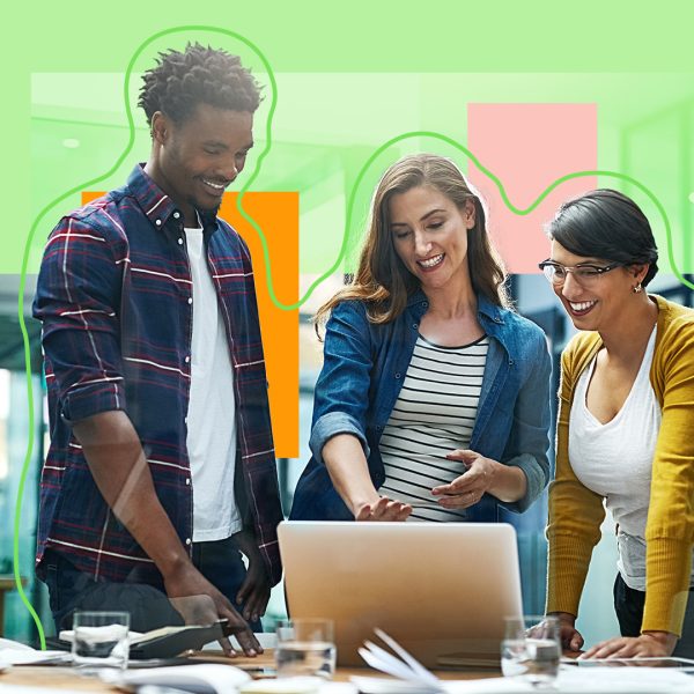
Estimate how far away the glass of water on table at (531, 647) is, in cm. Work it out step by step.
Edges: (543, 617), (543, 685)
Physical span ~ 10.7 cm
Span in pixels = 685 - 617 = 68 px
Focal length ~ 1190 px
Distance from the camera = focal length * physical span / span in pixels = 1190 * 10.7 / 68 = 187.2 cm
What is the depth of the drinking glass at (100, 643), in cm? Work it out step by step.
Edges: (72, 639), (129, 639)
Physical span ~ 9.7 cm
Span in pixels = 129 - 72 = 57 px
Distance from the camera = focal length * physical span / span in pixels = 1190 * 9.7 / 57 = 202.5 cm
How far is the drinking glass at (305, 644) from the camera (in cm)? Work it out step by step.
Edges: (274, 651), (336, 650)
Physical span ~ 9.8 cm
Span in pixels = sqrt((336 - 274)**2 + (651 - 650)**2) = 62 px
Distance from the camera = focal length * physical span / span in pixels = 1190 * 9.8 / 62 = 188.1 cm
